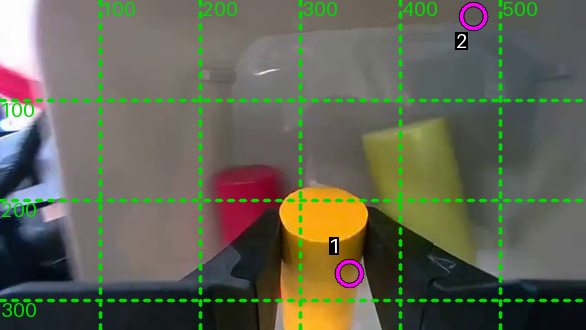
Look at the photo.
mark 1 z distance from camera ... 9.2 cm
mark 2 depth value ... 10.3 cm
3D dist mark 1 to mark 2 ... 9.8 cm
